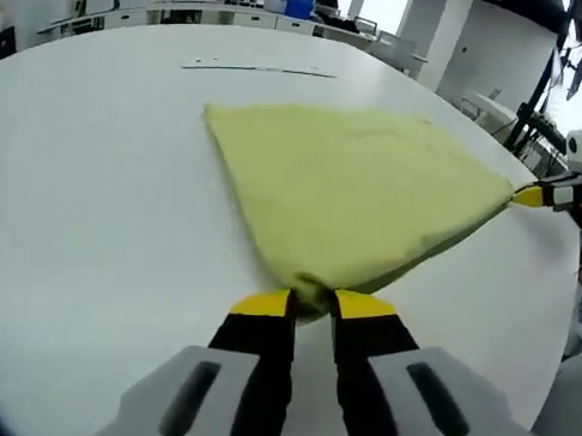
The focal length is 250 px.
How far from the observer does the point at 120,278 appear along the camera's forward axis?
110 millimetres

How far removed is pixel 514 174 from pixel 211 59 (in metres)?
0.635

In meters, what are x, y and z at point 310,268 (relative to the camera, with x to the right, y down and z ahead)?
(0.010, 0.027, 0.134)

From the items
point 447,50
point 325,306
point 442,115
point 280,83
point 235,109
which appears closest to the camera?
point 325,306

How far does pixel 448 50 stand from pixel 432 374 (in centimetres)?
487.5

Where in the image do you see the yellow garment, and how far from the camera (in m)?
[352,197], 0.182 m

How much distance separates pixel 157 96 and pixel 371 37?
10.240 feet

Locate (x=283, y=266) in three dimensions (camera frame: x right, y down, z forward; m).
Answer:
(-0.004, 0.026, 0.135)

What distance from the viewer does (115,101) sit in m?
0.220

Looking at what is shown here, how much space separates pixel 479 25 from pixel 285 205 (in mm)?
5405

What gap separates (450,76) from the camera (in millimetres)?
3556

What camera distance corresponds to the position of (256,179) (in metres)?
0.178

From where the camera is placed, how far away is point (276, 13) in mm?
1888

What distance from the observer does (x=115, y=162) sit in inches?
6.37

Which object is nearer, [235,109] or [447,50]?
[235,109]

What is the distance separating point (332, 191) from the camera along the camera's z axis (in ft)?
0.597

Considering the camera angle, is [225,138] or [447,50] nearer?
[225,138]

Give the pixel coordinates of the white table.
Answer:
(59, 203)

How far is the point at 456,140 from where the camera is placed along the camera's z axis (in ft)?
1.205
